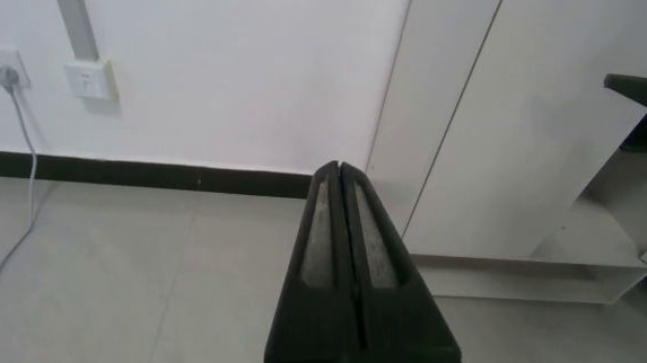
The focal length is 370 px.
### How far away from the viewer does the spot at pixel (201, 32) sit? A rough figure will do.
Roughly 52cm

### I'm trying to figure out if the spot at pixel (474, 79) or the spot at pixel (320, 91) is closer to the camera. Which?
The spot at pixel (474, 79)

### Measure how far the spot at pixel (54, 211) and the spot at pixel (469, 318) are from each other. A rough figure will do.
Roughly 71cm

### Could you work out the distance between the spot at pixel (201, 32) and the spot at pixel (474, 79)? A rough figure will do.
Roughly 37cm

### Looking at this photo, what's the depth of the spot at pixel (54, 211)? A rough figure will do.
Roughly 60cm

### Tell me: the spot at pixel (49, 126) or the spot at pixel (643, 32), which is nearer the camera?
The spot at pixel (643, 32)

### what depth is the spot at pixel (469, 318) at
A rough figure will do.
Roughly 60cm

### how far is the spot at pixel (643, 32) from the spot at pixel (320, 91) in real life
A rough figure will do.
Roughly 38cm

